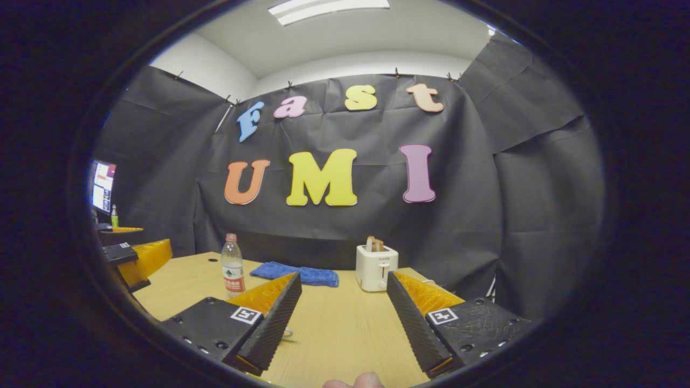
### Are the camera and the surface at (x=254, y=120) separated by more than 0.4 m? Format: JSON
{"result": true}

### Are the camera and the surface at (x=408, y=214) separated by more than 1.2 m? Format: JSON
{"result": false}

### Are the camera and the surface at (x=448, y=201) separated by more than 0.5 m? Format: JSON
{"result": true}

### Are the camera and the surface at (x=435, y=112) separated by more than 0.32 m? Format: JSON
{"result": true}

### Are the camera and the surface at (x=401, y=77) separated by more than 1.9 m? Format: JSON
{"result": false}

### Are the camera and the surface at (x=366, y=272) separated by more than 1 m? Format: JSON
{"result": false}

